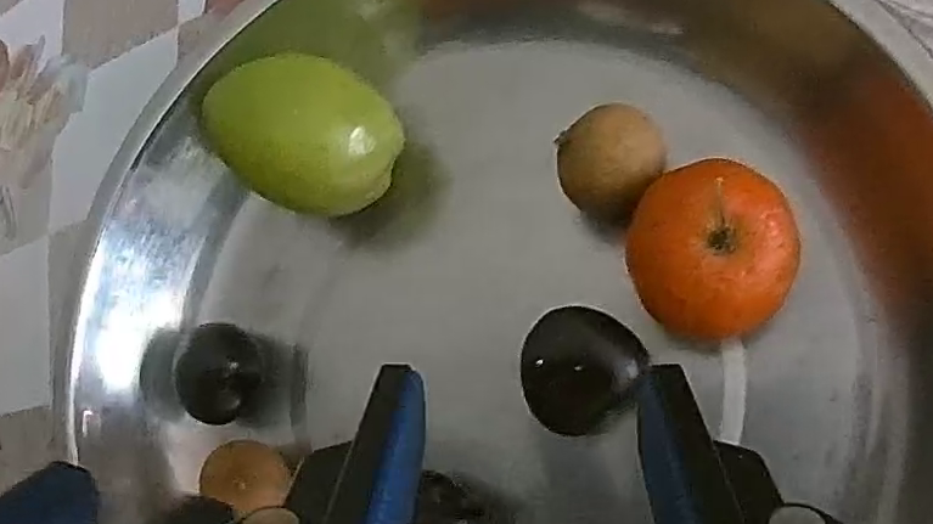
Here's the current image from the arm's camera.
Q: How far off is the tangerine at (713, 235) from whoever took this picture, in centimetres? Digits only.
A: 14.3
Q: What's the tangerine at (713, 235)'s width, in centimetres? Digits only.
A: 3.6
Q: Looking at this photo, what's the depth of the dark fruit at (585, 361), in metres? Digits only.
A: 0.151
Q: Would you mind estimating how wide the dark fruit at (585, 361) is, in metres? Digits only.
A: 0.027
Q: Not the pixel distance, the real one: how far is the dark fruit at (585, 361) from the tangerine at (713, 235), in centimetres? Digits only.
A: 3.7
